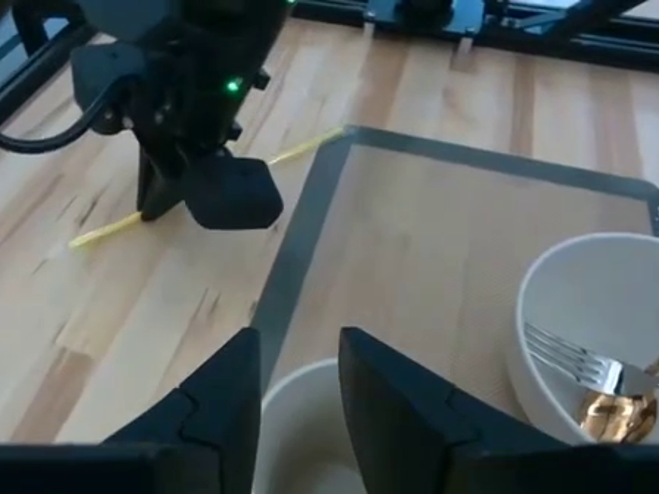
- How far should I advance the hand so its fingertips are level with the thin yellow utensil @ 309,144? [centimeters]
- It's 36.6 cm.
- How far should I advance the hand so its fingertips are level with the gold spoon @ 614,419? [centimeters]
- It's 13.2 cm.
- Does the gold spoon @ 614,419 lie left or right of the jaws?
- Right.
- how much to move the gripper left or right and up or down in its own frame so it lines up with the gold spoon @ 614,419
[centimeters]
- Move 19.5 cm to the right and 12.0 cm down.
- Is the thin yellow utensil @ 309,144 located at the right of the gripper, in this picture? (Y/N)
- Y
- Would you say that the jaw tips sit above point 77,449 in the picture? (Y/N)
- Y.
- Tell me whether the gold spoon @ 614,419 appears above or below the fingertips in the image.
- In the image, the gold spoon @ 614,419 is below the fingertips.
